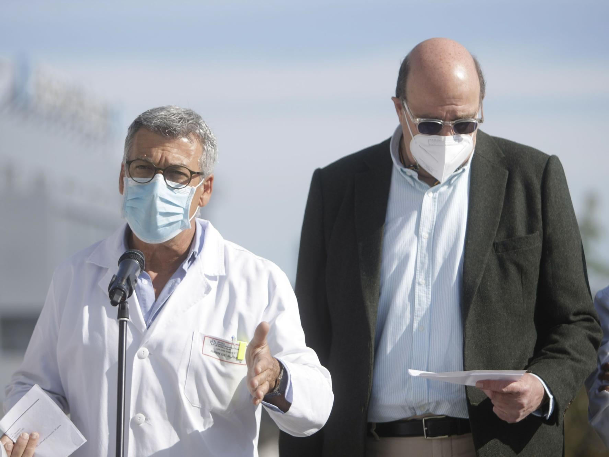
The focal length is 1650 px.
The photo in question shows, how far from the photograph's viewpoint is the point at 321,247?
25.1 ft

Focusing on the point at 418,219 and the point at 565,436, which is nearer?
the point at 418,219

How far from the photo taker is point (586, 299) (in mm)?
6977

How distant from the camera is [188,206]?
257 inches

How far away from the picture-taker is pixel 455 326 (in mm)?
6877

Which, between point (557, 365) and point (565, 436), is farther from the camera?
point (565, 436)

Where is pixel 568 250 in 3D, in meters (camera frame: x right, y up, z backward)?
(1.11, -0.09, -6.97)

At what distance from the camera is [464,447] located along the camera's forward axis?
680 cm

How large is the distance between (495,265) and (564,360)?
552 mm

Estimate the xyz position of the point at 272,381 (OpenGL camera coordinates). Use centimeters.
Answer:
(-11, -52, -565)

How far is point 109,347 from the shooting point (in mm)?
6240

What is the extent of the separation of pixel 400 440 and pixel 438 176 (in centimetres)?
114

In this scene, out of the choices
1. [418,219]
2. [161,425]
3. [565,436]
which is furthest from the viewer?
[565,436]

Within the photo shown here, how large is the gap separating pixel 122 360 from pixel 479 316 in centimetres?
194

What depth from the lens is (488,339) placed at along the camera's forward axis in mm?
6788

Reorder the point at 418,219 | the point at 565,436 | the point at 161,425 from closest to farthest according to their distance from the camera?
the point at 161,425
the point at 418,219
the point at 565,436

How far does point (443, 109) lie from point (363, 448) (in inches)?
57.9

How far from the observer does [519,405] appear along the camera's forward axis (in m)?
6.24

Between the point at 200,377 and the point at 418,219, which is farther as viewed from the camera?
the point at 418,219

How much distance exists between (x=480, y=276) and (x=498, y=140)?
3.45ft

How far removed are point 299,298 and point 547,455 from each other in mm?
1436

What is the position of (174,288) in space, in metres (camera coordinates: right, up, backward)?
(-0.51, -0.24, -6.55)

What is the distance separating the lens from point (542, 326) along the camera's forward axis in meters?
7.09
